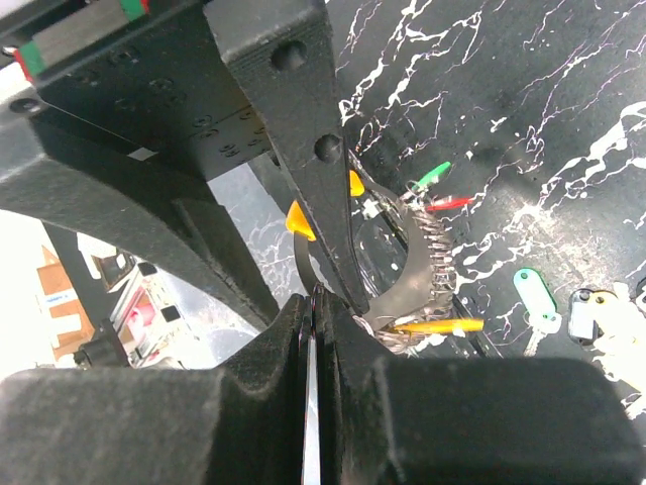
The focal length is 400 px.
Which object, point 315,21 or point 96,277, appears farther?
point 96,277

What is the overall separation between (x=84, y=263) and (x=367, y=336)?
110.1 cm

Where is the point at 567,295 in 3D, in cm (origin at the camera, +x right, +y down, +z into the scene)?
(20.8, 4.2, 33.5)

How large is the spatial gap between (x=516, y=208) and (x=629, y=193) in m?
0.08

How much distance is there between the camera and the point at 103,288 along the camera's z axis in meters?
0.97

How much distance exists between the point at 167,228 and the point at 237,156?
5.5cm

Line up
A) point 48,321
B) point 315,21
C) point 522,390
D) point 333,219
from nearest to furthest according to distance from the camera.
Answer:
1. point 522,390
2. point 315,21
3. point 333,219
4. point 48,321

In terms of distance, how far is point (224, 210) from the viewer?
164 millimetres

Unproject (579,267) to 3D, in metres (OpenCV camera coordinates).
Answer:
(0.212, 0.017, 0.325)

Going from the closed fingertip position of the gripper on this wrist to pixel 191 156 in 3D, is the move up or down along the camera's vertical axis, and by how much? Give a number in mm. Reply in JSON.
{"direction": "up", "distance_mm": 48}

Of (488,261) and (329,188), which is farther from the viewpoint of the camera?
(488,261)

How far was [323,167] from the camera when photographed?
0.11 metres

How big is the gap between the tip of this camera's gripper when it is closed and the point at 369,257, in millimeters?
318

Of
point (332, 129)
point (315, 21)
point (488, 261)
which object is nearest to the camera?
point (315, 21)

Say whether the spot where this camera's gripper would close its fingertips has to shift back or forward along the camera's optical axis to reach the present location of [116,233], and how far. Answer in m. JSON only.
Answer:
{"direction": "back", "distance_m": 0.040}

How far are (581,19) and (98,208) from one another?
1.150ft

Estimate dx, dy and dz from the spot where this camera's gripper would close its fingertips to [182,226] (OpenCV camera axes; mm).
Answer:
(-35, -23, -27)

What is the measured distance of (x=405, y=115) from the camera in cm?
39.5

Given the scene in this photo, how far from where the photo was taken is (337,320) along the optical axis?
0.11m

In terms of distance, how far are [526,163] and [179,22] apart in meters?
0.33

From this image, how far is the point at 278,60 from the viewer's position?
81 millimetres

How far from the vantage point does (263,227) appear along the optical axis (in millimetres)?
568

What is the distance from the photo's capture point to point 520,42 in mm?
318

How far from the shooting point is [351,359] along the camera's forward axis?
0.268 feet

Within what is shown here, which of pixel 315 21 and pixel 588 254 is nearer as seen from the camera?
pixel 315 21

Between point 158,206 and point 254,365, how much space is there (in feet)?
0.19

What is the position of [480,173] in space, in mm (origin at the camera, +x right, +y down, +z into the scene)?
(143, -66, 359)
